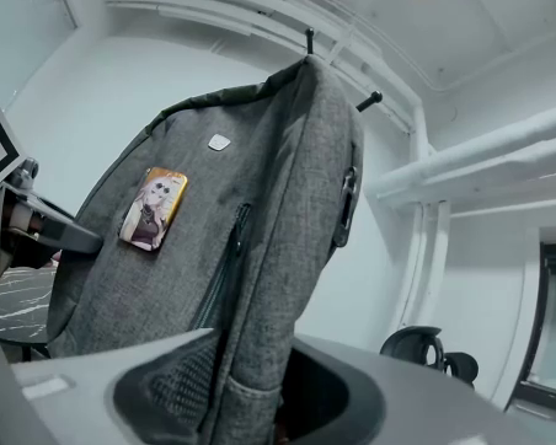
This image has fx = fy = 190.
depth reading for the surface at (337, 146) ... 4.5 in
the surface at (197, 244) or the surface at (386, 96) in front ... The surface at (197, 244)
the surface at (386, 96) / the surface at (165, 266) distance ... 76.7 in
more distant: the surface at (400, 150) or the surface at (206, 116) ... The surface at (400, 150)
